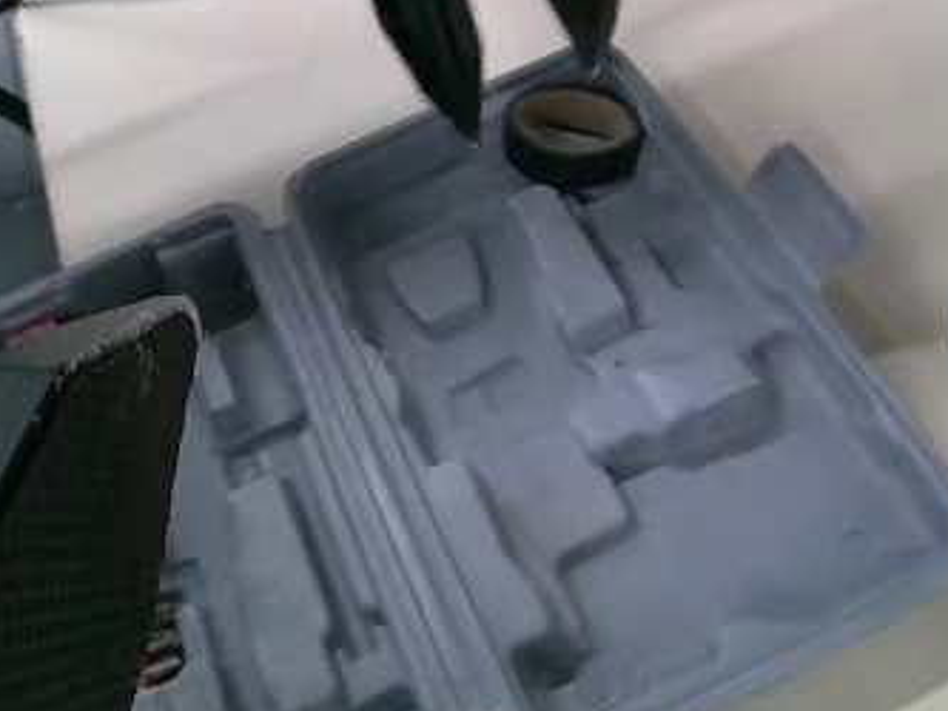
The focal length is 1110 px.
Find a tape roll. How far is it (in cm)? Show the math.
Position in the image: (576, 163)
Edge pixels: (502, 151), (640, 117)
Apparent size = sqrt((640 - 502)**2 + (151 - 117)**2) = 142 px
True size ~ 4.5 cm
Depth = focal length * true size / apparent size = 1110 * 4.5 / 142 = 35.2 cm
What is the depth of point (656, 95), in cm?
34.8
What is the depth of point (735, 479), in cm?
28.7
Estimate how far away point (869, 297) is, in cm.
31.7
